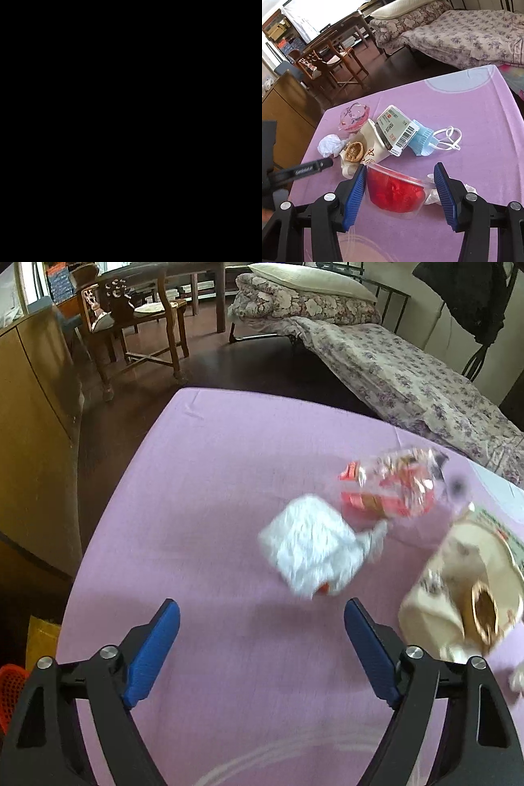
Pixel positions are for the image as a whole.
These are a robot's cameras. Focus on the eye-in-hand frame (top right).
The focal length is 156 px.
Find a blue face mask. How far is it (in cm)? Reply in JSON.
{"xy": [423, 140], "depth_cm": 17.9}
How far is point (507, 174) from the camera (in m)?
0.142
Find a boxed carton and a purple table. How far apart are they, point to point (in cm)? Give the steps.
Boxed carton: pixel (398, 130), depth ≈ 18.8 cm
Purple table: pixel (489, 128), depth ≈ 18.8 cm
Gap across the image ≈ 12.4 cm
Depth gap = 18.8 - 18.8 = 0.0 cm
Total distance = √(gap across the image² + depth gap²) = √(12.4² + 0.0²) = 12.4 cm
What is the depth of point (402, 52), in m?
1.695
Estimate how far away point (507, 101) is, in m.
0.195
